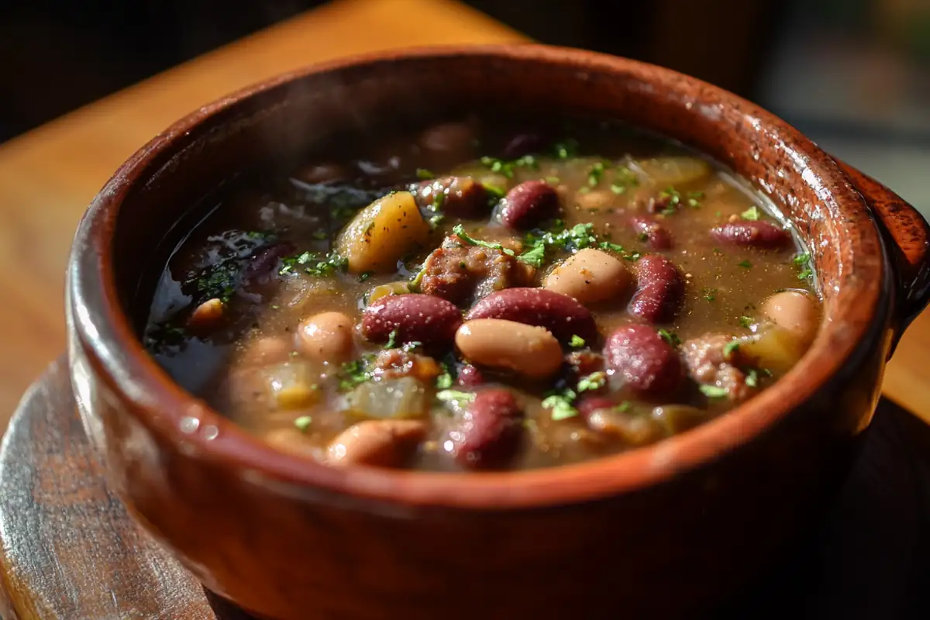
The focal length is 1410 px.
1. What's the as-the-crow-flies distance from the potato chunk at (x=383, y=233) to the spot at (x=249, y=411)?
Around 4.8 centimeters.
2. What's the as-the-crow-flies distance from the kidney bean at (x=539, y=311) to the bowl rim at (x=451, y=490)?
Around 5.9 centimeters.
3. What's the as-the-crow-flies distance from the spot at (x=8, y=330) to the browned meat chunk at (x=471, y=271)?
Around 11.2 centimeters.
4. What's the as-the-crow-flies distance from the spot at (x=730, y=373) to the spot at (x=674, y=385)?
Around 0.9 centimeters.
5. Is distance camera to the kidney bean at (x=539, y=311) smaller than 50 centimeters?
Yes.
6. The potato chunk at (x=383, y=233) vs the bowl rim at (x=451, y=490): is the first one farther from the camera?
Yes.
